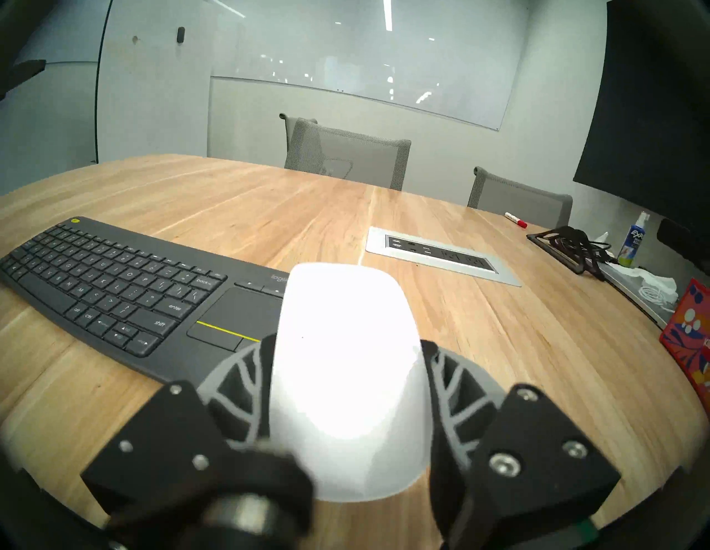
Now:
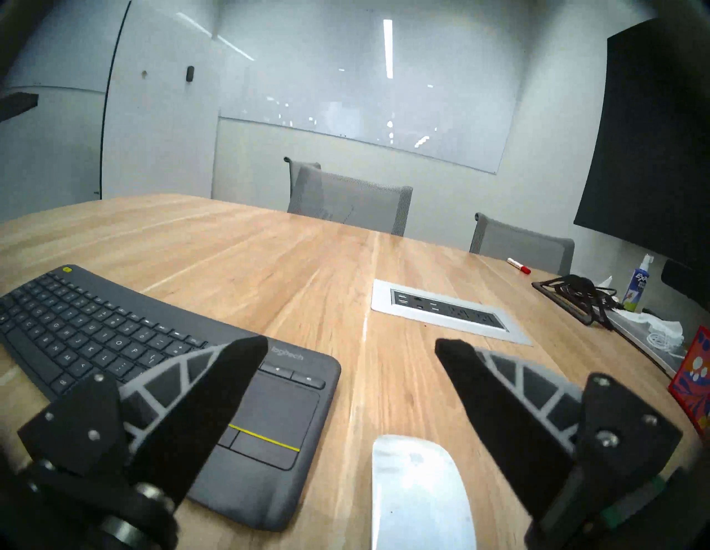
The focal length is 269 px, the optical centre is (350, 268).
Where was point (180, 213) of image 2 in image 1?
[178, 170]
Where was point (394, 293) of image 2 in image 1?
[389, 238]
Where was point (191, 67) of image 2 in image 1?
[182, 28]
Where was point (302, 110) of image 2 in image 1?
[297, 66]
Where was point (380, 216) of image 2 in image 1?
[377, 170]
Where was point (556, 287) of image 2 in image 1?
[550, 240]
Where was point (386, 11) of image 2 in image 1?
out of view
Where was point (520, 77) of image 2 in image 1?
[523, 34]
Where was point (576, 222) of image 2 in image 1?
[575, 179]
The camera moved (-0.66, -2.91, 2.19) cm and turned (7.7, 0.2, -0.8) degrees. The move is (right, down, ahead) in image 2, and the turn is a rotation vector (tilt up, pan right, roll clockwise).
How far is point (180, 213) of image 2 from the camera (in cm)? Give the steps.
Same point in image 1: (178, 170)
Lens distortion: too large to triangulate
Depth ≈ 65.0 cm
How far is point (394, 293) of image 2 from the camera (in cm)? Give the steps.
Same point in image 1: (389, 238)
Lens distortion: small
Corrected for the turn = (389, 238) rotated by (-7.7, -0.2, 0.8) degrees = (388, 275)
Parallax in y = 275 - 293 = -18 px
Pixels from centre = 275 - 268 = 7 px
Depth = (focal length · move down - pixels from centre · move ahead) / parallax = (269 · (-2.91) - 7 · 2.19) / (-18) = (-782.79 - 15.33) / (-18) = -798.12 / (-18) = 44.3 cm
